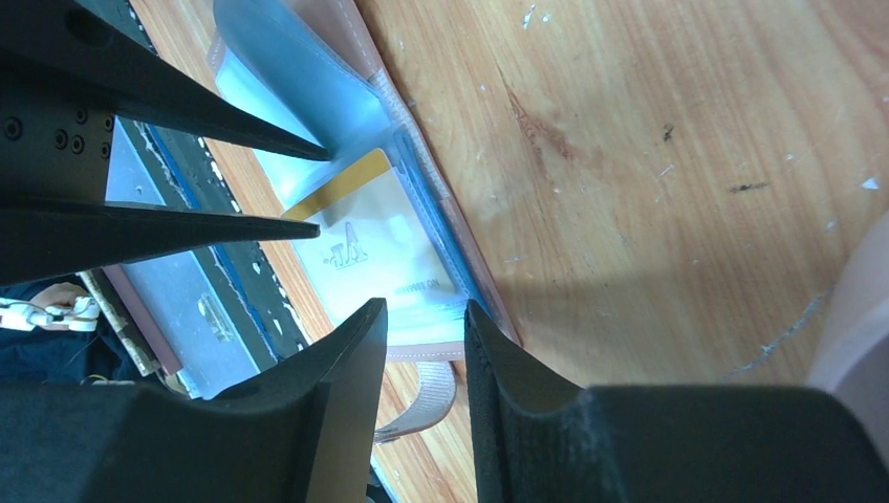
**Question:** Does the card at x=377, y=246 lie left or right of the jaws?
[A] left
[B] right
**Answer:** [A] left

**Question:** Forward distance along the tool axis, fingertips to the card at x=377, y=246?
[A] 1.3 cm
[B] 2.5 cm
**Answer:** [B] 2.5 cm

